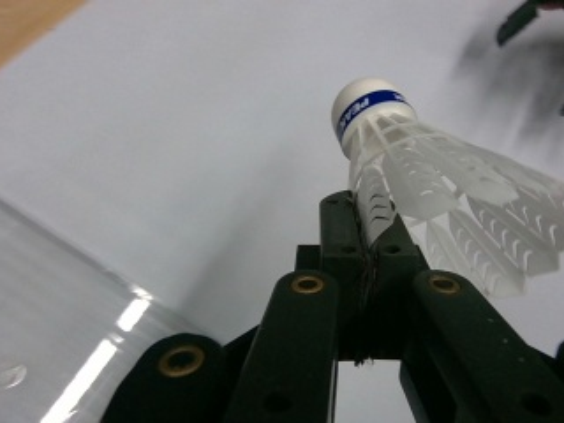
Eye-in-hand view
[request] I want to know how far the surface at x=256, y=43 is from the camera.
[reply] 35.8 centimetres
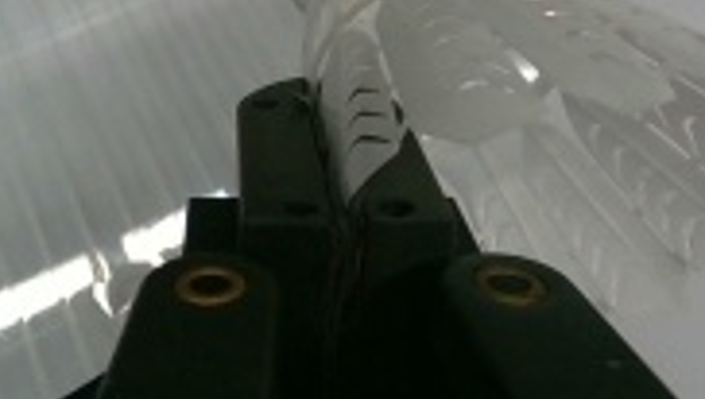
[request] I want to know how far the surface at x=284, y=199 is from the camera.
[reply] 8.5 centimetres
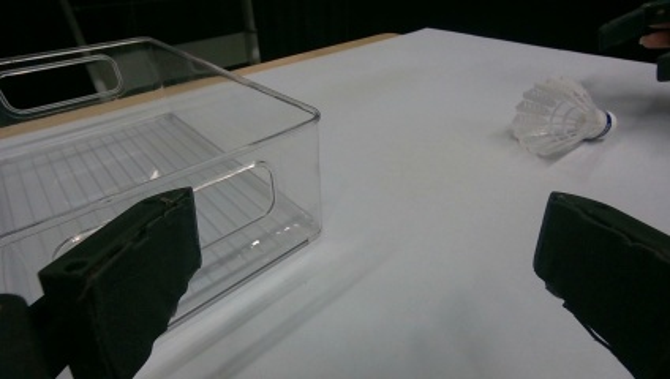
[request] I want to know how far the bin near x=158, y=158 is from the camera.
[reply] 28.9 centimetres
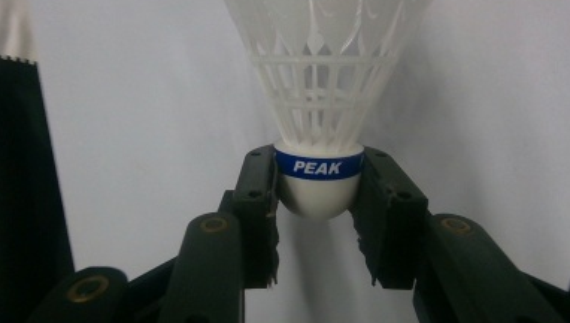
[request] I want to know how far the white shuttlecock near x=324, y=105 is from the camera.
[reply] 6.9 centimetres
